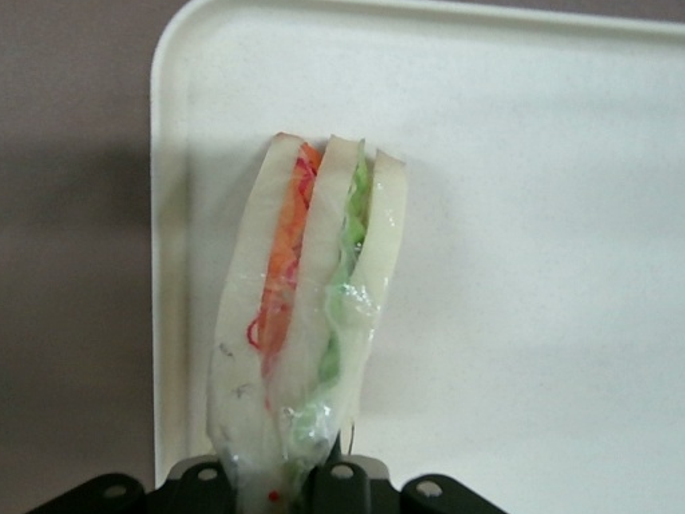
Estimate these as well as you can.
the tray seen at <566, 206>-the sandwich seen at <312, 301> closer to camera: the sandwich
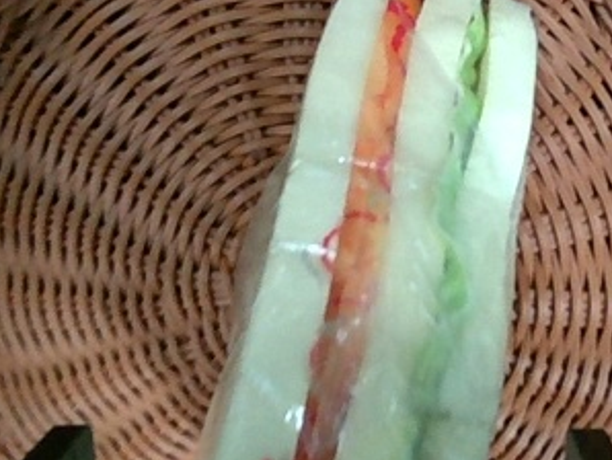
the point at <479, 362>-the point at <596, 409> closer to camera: the point at <479, 362>
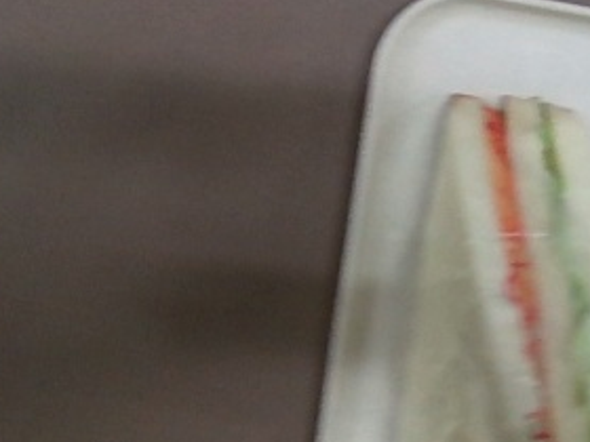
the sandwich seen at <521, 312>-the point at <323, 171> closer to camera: the sandwich seen at <521, 312>
